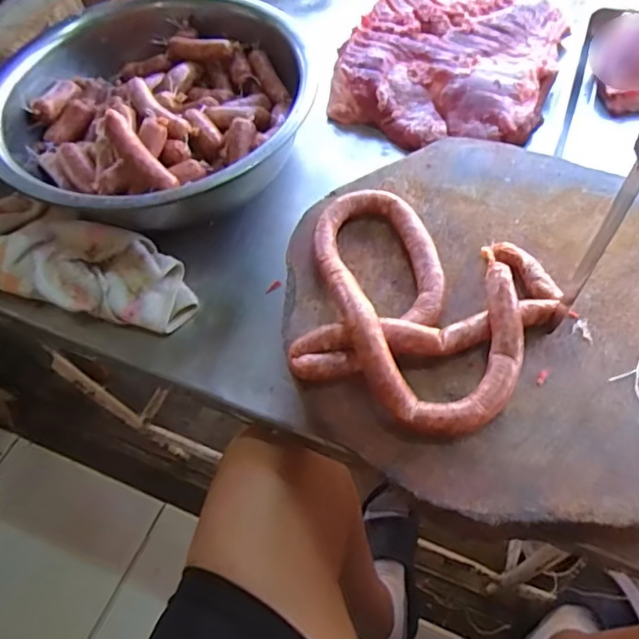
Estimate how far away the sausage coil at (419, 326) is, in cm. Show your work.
Endpoints: (322, 210), (560, 311)
Real size ≈ 22.3 cm
Apparent size = sqrt((560 - 322)^2 + (311 - 210)^2) = 259 px
Focal length ≈ 540 px
Depth = focal length * real size / apparent size = 540 * 22.3 / 259 = 46.5 cm
